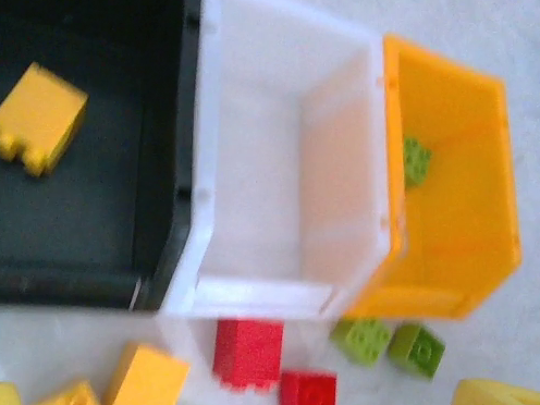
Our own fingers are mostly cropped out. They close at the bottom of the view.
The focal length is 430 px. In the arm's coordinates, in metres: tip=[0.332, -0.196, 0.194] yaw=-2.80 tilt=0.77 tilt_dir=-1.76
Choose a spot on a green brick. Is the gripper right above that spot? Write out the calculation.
Green brick: at (416, 159)
Going straight down, the gripper lands at: (99, 354)
Gap right in the image: about 0.235 m
Gap up in the image: about 0.147 m
Image right, in the arm's axes = (cos(yaw), sin(yaw)) = (cos(-2.80), sin(-2.80)) = (-0.942, -0.335)
Image up, in the arm's axes = (-sin(yaw), cos(yaw)) = (0.335, -0.942)
Move = gap right * image right + gap up * image up = 0.235 * (-0.942, -0.335) + 0.147 * (0.335, -0.942) = (-0.172, -0.217) m
Goal = tip + move = (0.332, -0.196) + (-0.172, -0.217) = (0.160, -0.413) m
Distance to move = sqrt((-0.172)^2 + (-0.217)^2) = 0.277 m
Lined up (within 0.02 m)? 0.277 >= 0.02, so no
